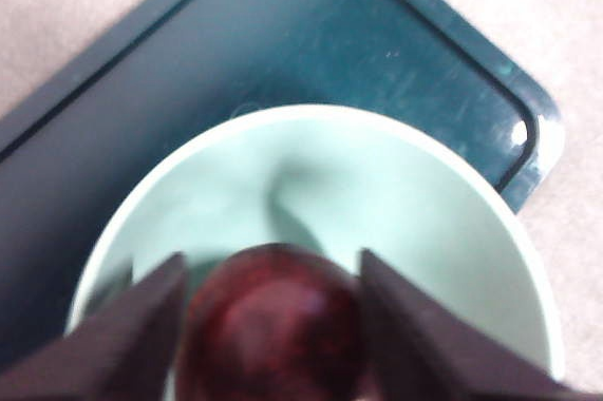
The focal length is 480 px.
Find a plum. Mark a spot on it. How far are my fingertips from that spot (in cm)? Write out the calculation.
Where the fingertips would meet: pixel (276, 263), depth ≈ 12.3 cm
Plum: pixel (276, 327), depth ≈ 10.2 cm
Ahead = object depth − fingertip depth = 10.2 − 12.3 = -2.1 cm
Right of the fingertips ≈ 0.0 cm
Down from the fingertips ≈ 0.8 cm
Straight-line distance = √(ahead² + right² + down²) = √((-2.1)² + 0.0² + 0.8²) = 2.2 cm
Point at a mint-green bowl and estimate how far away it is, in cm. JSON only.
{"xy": [402, 191], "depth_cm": 14.1}
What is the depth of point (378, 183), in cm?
14.5
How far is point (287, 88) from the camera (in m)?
0.19
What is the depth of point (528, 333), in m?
0.12
